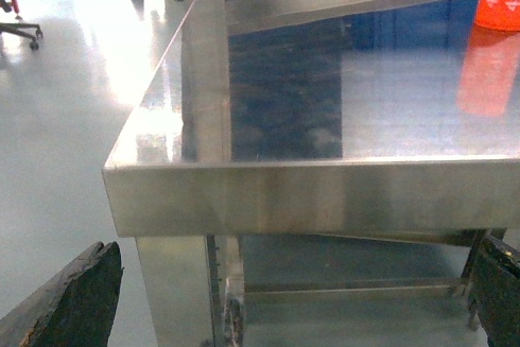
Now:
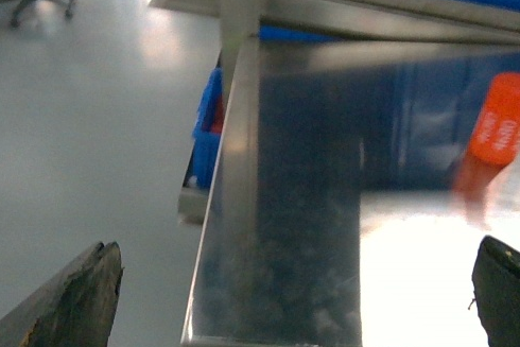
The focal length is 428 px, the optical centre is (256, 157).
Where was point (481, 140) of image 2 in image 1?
[488, 4]
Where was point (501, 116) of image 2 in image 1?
out of view
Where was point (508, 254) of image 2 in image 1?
on the gripper
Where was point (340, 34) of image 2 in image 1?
out of view
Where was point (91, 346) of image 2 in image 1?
on the gripper
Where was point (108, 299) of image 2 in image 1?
on the gripper
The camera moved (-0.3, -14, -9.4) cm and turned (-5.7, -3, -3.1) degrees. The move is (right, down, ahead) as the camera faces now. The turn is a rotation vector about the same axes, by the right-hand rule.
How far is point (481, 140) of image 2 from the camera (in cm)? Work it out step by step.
Same point in image 1: (488, 4)
Lens distortion: small
Corrected for the turn = (488, 4) rotated by (5.7, 3, 3.1) degrees = (538, -37)
Disparity in y = -37 − 140 = -177 px
Pixels from centre = -37 − 157 = -194 px
Depth = (focal length × move down − pixels from centre × move ahead) ÷ disparity = (428 × (-14) − (-194) × (-9.4)) ÷ (-177) = (-5992 − 1823.6) ÷ (-177) = -7815.6 ÷ (-177) = 44.2 cm
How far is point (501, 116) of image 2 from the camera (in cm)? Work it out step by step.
Same point in image 1: out of view, so can't triangulate
Estimated depth ≈ 41.0 cm
